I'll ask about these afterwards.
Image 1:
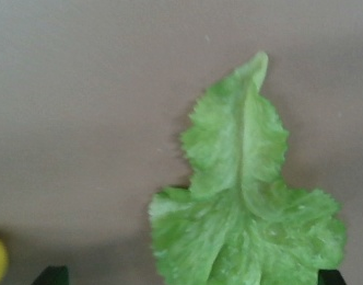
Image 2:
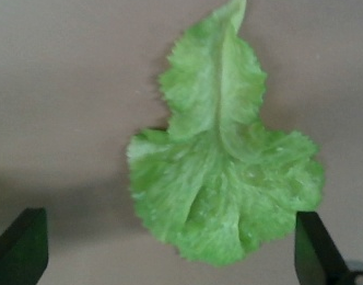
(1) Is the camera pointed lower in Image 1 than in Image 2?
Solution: no
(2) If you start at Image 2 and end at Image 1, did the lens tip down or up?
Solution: up
